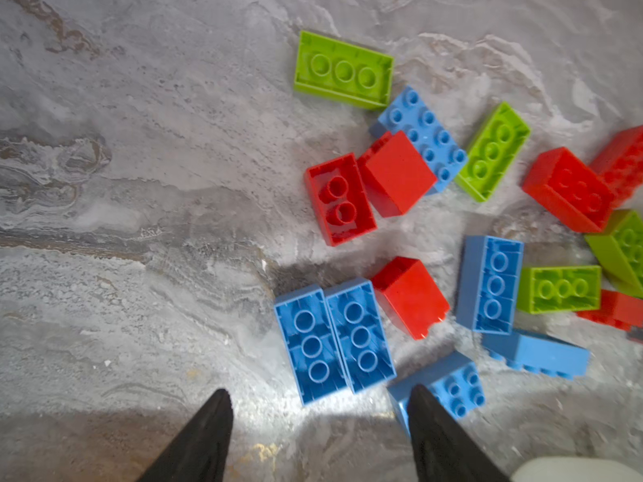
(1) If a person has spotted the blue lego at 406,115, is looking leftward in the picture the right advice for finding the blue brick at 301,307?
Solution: yes
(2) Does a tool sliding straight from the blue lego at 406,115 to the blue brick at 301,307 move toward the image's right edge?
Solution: no
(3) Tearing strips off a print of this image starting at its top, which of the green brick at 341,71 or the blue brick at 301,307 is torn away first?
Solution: the green brick
